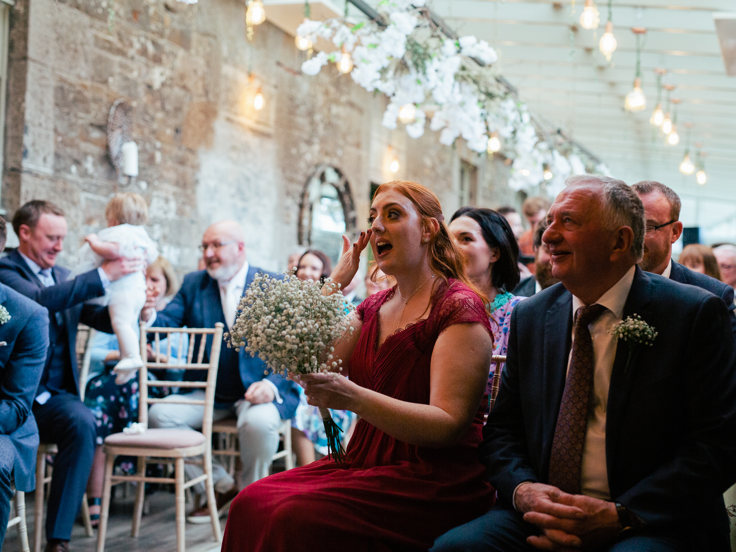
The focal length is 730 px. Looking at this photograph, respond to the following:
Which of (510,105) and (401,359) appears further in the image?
(510,105)

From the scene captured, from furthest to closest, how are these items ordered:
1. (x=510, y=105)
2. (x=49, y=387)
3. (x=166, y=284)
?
1. (x=510, y=105)
2. (x=166, y=284)
3. (x=49, y=387)

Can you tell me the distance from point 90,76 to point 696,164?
49.8 ft

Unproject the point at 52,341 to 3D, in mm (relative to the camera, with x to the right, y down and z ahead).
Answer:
(-1789, 373, 4149)

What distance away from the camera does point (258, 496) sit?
222cm

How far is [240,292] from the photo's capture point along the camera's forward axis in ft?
15.9

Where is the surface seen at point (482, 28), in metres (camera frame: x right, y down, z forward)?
(1.51, -3.27, 9.57)

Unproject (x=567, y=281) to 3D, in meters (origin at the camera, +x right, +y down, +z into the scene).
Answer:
(0.61, 0.02, 2.20)

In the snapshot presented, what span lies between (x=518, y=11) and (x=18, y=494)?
7727 millimetres

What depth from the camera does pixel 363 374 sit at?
2.51m

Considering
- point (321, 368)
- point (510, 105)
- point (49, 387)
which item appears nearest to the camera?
point (321, 368)

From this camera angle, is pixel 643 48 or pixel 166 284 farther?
pixel 643 48

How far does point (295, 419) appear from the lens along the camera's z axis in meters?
4.85

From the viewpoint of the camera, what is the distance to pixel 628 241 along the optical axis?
2.16 meters

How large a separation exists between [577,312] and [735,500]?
94 centimetres

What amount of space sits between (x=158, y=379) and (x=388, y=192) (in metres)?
3.32

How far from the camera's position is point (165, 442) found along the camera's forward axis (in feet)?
12.8

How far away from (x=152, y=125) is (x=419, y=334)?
491cm

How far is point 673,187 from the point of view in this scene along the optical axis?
23.5m

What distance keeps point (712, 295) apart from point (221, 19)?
649 cm

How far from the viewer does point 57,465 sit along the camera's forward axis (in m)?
3.85

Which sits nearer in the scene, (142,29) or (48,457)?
(48,457)

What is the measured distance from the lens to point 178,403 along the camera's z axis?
4.54 m
